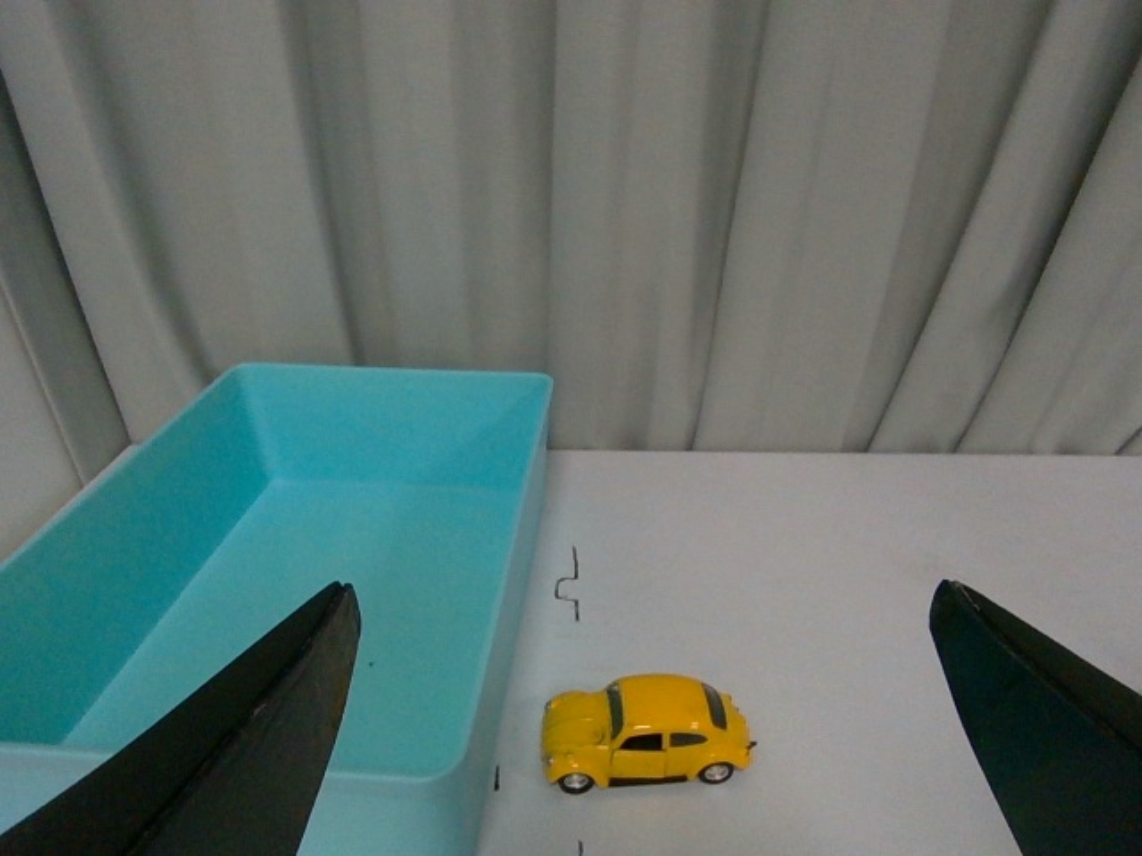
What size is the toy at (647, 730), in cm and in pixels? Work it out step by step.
True size ≈ 10.1 cm
Opposite edges: (543, 738), (746, 724)
Size in pixels = √((746 − 543)² + (738 − 724)²) = 203 px
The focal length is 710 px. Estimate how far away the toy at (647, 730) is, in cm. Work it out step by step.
Distance from the camera = focal length × true size / size in pixels = 710 × 10.1 / 203 = 35.3 cm
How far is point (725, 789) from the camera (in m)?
0.353
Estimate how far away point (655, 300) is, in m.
0.538
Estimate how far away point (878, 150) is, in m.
0.461
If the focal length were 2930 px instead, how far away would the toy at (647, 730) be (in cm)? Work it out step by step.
Distance from the camera = focal length × true size / size in pixels = 2930 × 10.1 / 203 = 145.8 cm
